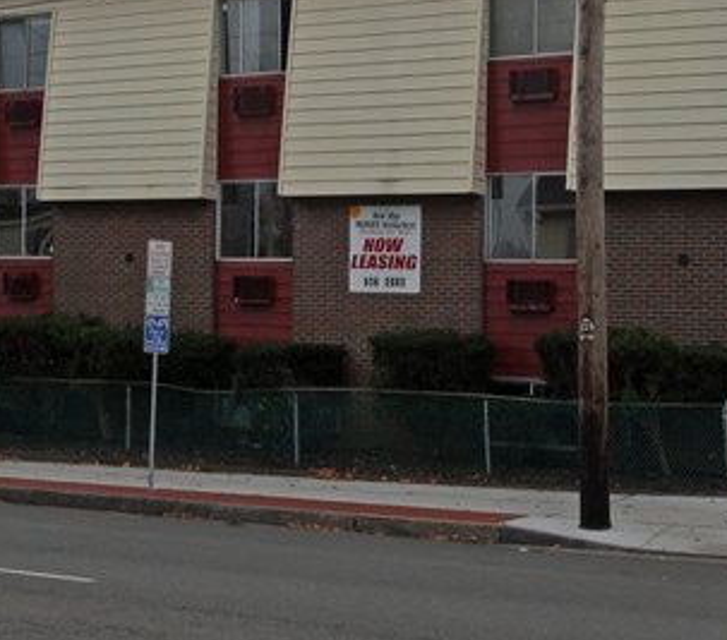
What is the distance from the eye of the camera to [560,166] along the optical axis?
21.4m

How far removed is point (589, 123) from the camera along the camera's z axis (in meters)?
15.2

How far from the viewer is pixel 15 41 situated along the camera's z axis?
26.8 meters

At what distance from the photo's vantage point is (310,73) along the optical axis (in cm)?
2305

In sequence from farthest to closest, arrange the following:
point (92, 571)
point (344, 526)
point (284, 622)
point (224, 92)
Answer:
point (224, 92) → point (344, 526) → point (92, 571) → point (284, 622)

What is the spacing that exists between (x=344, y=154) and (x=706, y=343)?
19.8ft

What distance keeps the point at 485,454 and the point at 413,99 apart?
5464 mm

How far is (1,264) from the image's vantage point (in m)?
26.9

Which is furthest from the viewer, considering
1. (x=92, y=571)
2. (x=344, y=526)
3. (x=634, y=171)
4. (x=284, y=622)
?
(x=634, y=171)

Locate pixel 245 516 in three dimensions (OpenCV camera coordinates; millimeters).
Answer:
(-1236, 2075, 17018)

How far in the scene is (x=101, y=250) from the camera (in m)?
25.6

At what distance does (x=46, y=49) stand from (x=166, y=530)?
42.8ft

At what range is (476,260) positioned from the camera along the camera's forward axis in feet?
71.9

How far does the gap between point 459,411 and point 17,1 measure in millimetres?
11479

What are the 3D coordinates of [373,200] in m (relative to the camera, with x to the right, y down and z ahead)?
(0.14, -1.72, 22.63)

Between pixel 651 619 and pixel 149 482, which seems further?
pixel 149 482

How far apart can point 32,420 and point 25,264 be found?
13.7ft

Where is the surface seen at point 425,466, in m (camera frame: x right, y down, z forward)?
(0.79, 1.83, 20.00)

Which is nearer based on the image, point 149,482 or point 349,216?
point 149,482

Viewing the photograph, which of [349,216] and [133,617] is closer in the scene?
[133,617]

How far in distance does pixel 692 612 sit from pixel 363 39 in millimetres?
13495

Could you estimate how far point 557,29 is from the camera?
21.4m

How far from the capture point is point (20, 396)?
2336 cm
